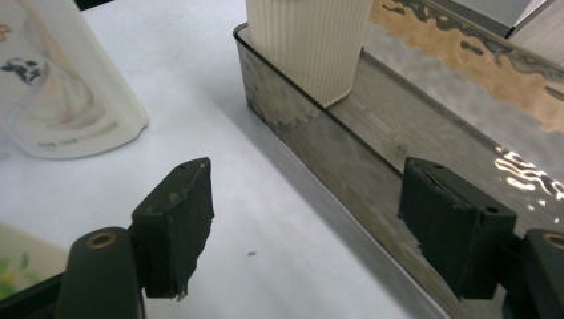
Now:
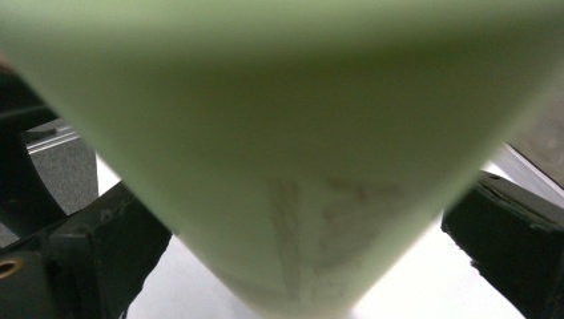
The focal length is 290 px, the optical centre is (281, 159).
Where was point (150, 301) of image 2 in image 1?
out of view
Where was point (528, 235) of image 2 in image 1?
on the gripper
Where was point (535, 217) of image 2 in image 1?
on the gripper
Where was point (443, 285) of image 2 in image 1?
out of view
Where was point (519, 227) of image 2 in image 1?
on the gripper
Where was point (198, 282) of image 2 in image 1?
out of view
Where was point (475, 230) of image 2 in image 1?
on the gripper
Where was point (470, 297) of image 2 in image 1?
out of view
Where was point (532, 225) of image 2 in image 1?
on the gripper
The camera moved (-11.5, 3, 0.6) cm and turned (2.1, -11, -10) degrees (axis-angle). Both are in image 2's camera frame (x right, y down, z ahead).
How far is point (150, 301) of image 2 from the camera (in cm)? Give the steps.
In image 1: out of view, so can't triangulate
Depth by eye ≈ 17.7 cm
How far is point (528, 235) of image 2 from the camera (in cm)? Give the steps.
In image 1: it moves with the camera, so can't triangulate
Depth by eye ≈ 6.3 cm
